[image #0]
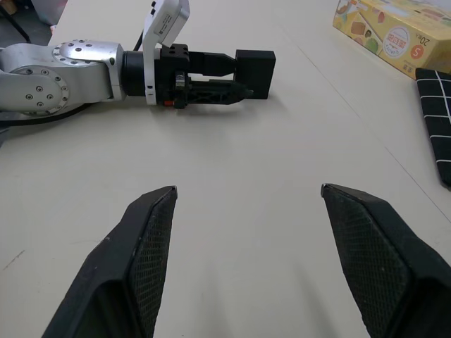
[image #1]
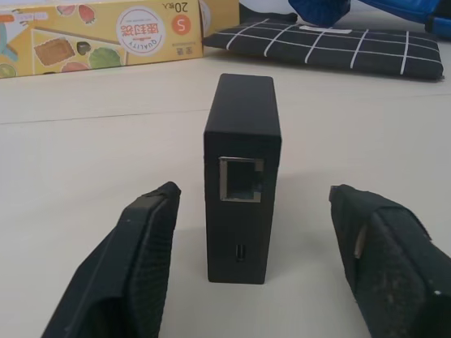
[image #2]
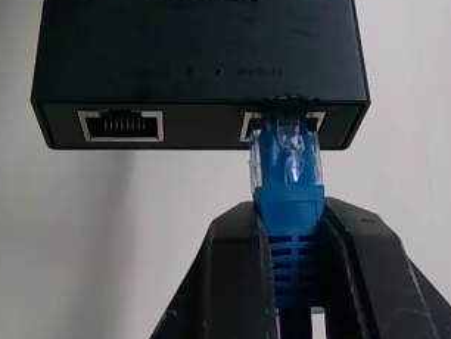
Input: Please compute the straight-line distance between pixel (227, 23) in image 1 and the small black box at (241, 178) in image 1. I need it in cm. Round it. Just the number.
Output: 33
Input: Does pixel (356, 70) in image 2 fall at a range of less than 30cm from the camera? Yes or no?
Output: Yes.
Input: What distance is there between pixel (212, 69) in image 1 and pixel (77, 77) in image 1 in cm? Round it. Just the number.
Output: 12
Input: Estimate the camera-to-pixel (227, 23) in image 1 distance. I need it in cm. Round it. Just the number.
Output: 37
